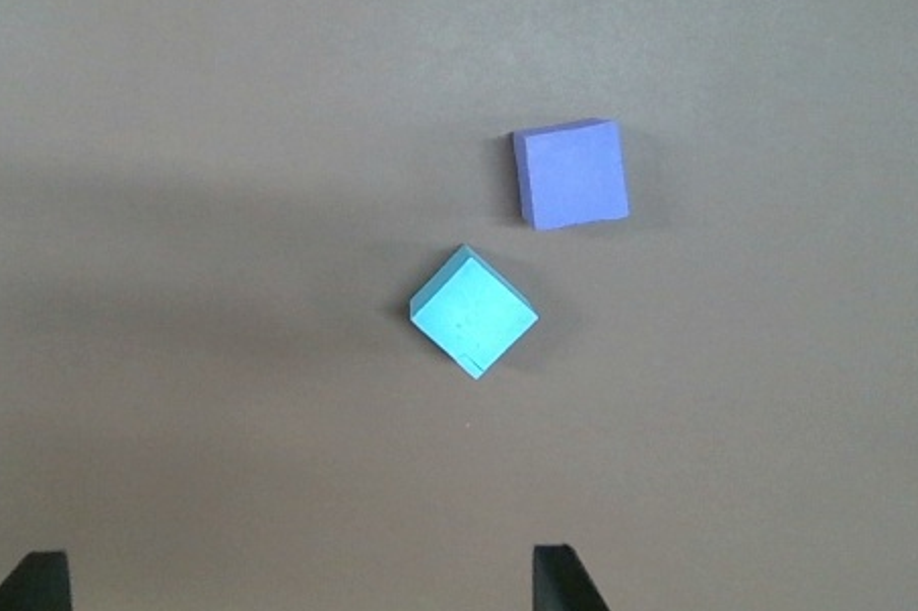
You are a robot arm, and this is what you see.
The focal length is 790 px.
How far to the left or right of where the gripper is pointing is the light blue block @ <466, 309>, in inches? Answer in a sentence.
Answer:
I need to move sideways to line up with the light blue block @ <466, 309>, and the move is 3.4 in right.
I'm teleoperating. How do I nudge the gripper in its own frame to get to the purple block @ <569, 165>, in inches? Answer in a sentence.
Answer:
The TCP reaches the purple block @ <569, 165> after a tool-frame translation of 5.8 in right, 3.4 in up and 13.4 in forward.
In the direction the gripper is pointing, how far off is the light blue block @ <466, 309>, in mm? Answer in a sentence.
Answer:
In the pointing direction, the distance still to close between the jaws and the light blue block @ <466, 309> is 355 mm.
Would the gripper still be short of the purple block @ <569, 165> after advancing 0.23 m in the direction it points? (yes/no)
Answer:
Yes.
